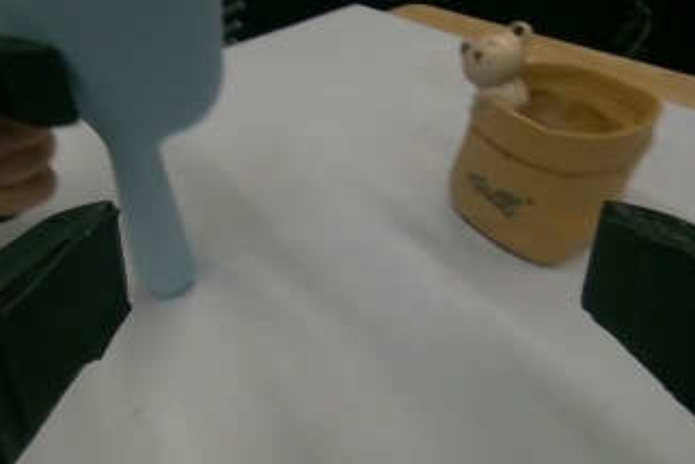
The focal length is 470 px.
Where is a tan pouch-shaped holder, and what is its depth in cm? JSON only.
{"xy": [551, 154], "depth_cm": 19.7}
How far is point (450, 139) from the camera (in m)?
0.330
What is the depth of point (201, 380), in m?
0.204
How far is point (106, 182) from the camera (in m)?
0.333
